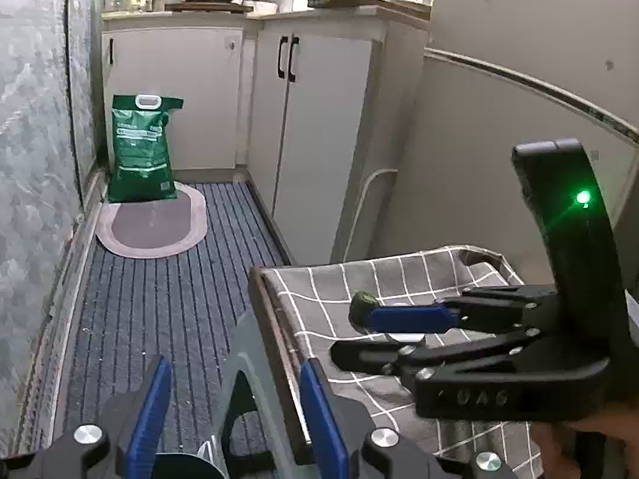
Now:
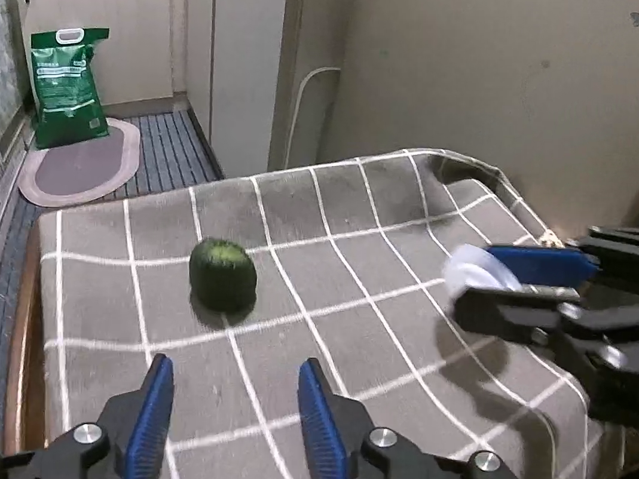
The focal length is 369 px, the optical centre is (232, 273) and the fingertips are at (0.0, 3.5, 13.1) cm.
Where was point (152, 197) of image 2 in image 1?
[320, 272]
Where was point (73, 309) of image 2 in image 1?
[303, 322]
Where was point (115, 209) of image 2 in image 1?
[304, 272]
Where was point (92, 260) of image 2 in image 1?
[304, 297]
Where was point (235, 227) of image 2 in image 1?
[364, 288]
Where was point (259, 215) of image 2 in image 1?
[375, 282]
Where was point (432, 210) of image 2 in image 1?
[459, 281]
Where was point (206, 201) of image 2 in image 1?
[349, 272]
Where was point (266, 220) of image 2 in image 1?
[378, 284]
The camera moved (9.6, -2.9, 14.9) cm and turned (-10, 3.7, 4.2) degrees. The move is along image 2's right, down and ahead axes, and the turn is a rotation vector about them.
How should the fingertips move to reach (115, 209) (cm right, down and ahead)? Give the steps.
In image 1: (304, 272)
Lens distortion: small
Corrected for the turn = (304, 272) rotated by (10, -3.7, -4.2) degrees = (278, 203)
Shift in x = 278 - 115 = 163 px
Pixels from centre = 278 - 232 = 46 px
Depth = (focal length * move right - pixels from centre * move ahead) / shift = (369 * 9.6 - 46 * 14.9) / 163 = (3542.4 - 685.4) / 163 = 2857 / 163 = 17.5 cm
Right of the camera ≈ -5.8 cm
Down from the camera ≈ -3.1 cm
From the fingertips = (right, down, depth) - fingertips = (-5.8, -3.1, 17.5) - (0.0, 3.5, 13.1) = (-5.8, -6.6, 4.4) cm
Between the fingers? no
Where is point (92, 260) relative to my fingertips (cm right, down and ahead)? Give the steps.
In image 1: (304, 297)
Lens distortion: small
Corrected for the turn = (304, 297) rotated by (10, -3.7, -4.2) degrees = (279, 228)
Shift in x = 279 - 92 = 187 px
Pixels from centre = 279 - 232 = 47 px
Depth = (focal length * move right - pixels from centre * move ahead) / shift = (369 * 9.6 - 47 * 14.9) / 187 = (3542.4 - 700.3) / 187 = 2842.1 / 187 = 15.2 cm
Right of the camera ≈ -6.0 cm
Down from the camera ≈ -0.5 cm
From the fingertips = (right, down, depth) - fingertips = (-6.0, -0.5, 15.2) - (0.0, 3.5, 13.1) = (-6.0, -4.0, 2.1) cm
Between the fingers? no
